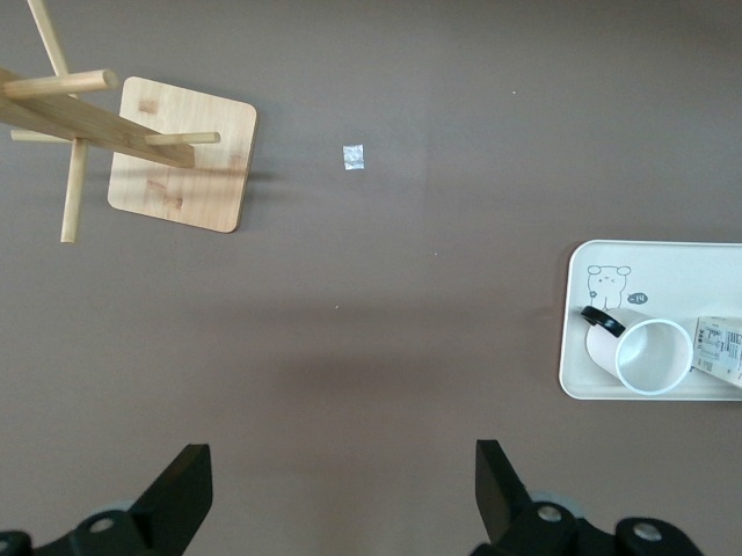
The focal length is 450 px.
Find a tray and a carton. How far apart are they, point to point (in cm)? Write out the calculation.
Tray: at (597, 375), depth ≈ 61.3 cm
Carton: at (721, 349), depth ≈ 56.6 cm
Gap in the image plane ≈ 14.2 cm
Depth gap = 61.3 - 56.6 = 4.7 cm
Distance = sqrt(gap in the image plane^2 + depth gap^2) = sqrt(14.2^2 + 4.7^2) = 15.0 cm
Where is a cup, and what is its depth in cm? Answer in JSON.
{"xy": [640, 351], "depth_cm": 60.0}
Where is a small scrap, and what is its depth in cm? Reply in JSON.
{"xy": [354, 156], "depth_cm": 56.4}
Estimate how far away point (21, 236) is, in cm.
56.5
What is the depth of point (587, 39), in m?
0.553
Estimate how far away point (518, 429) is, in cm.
62.4
